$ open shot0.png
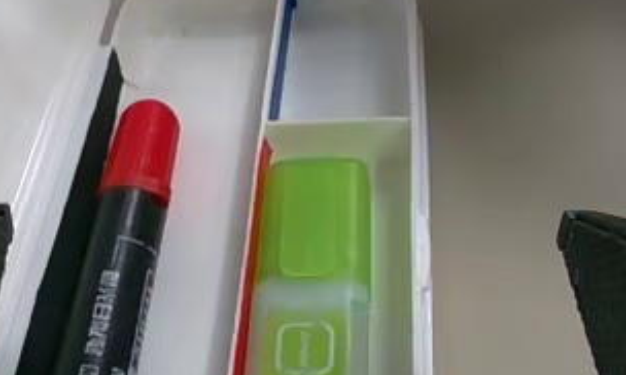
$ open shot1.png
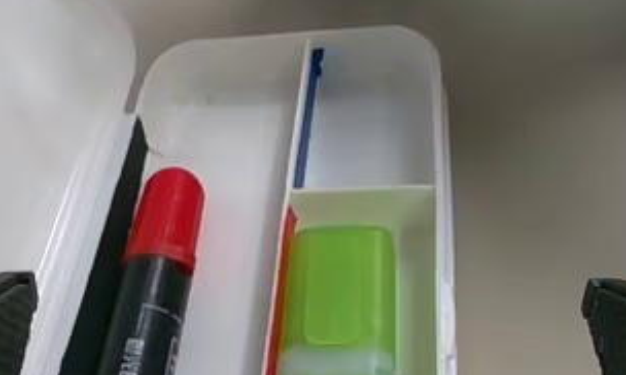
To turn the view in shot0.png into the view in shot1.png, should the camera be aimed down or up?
up
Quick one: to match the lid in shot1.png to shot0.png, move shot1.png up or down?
up
